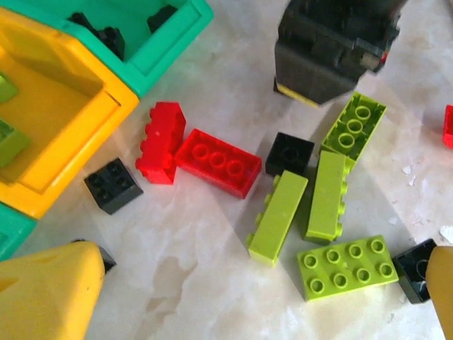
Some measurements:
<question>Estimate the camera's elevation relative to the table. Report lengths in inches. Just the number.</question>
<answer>10.1</answer>
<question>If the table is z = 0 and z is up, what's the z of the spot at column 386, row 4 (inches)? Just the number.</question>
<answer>5.3</answer>
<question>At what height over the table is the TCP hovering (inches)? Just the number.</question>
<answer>6.2</answer>
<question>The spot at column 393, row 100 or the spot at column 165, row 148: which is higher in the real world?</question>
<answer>spot at column 165, row 148</answer>
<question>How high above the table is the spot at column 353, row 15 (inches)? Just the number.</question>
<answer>5.0</answer>
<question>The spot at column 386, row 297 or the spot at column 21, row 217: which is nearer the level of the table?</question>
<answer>spot at column 386, row 297</answer>
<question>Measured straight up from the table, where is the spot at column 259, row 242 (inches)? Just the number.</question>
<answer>1.2</answer>
